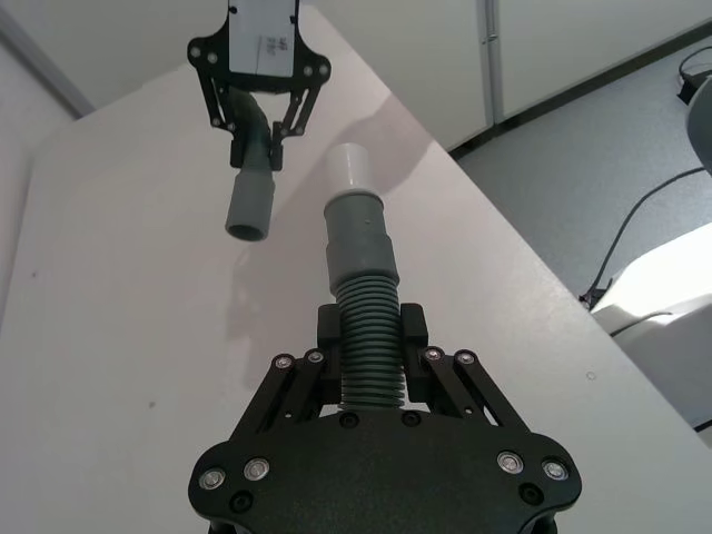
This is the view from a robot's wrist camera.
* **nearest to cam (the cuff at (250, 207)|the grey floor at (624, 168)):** The cuff
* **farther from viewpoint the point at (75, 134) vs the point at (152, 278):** The point at (75, 134)
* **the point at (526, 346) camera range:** 12 in
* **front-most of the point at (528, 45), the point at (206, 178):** The point at (206, 178)
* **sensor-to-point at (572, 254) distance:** 45 in
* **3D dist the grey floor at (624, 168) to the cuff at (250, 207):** 55 in
